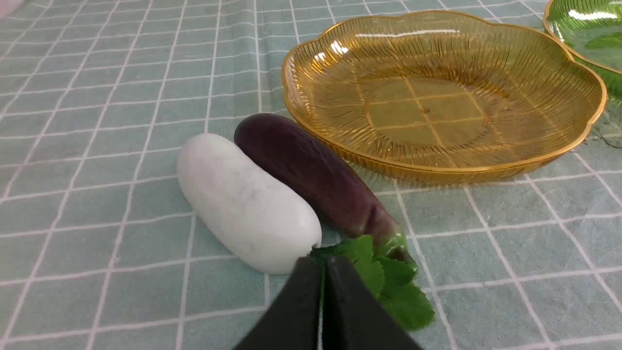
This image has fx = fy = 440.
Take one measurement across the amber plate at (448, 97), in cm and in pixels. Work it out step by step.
Real span ≈ 23.9 cm
Edge pixels: (286, 106), (604, 87)
Span in the image = sqrt((604 - 286)^2 + (106 - 87)^2) = 319 px
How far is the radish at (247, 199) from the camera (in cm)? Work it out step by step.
Real span ≈ 4.6 cm
Edge pixels: (217, 237), (268, 174)
Span in the image = sqrt((268 - 217)^2 + (237 - 174)^2) = 81 px
Depth = focal length * real span / span in the image = 440 * 4.6 / 81 = 25.0 cm
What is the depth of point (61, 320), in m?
0.245
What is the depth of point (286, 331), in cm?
7.9
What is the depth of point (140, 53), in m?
0.490
